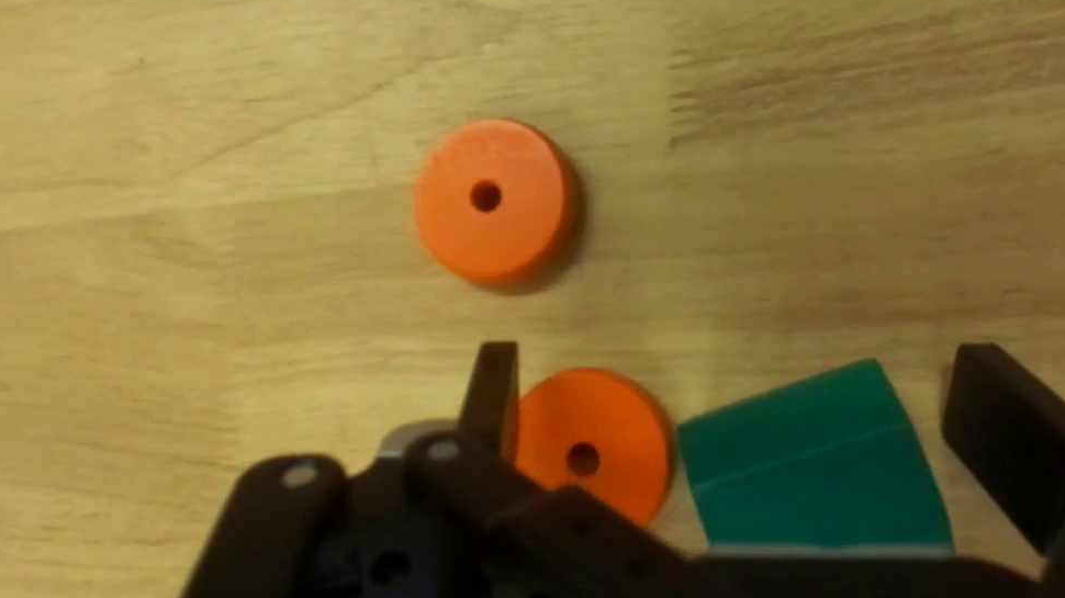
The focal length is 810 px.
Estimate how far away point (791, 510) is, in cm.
13.7
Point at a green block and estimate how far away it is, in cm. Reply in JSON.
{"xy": [819, 471], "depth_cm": 13.8}
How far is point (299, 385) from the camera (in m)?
0.193
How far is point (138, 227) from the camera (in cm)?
20.6
